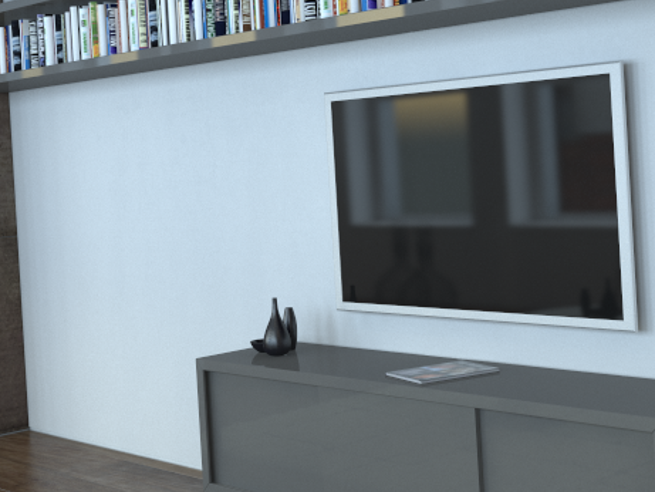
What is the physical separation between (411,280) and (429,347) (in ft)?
0.82

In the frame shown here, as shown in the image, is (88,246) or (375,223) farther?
(88,246)

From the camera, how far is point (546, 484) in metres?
3.61

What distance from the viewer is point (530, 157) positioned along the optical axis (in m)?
3.98

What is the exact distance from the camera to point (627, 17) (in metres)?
3.74

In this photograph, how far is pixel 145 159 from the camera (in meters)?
5.64

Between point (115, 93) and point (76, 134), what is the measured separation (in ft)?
1.31

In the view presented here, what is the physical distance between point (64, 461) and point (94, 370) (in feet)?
1.53

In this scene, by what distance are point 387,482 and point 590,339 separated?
2.59ft

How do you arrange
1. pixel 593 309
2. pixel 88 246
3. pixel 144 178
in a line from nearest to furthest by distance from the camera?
pixel 593 309 < pixel 144 178 < pixel 88 246

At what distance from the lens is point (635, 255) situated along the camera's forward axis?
3802 millimetres

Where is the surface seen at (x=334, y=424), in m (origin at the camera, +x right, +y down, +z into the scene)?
(0.02, 0.59, 4.22)

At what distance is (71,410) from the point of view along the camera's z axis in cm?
628

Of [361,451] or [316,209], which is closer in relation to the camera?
[361,451]

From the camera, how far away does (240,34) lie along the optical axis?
175 inches

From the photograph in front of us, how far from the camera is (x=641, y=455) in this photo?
3.37 metres

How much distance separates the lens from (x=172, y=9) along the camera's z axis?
4.80 meters

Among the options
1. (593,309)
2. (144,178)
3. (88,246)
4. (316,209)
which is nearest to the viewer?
(593,309)

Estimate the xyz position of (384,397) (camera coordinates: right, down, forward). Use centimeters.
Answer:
(18, 48, 403)

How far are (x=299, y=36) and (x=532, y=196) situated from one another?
986mm

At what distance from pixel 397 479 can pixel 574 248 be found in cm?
92

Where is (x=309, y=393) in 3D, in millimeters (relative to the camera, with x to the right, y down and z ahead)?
(-62, 498, 4330)

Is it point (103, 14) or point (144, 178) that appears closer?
point (103, 14)
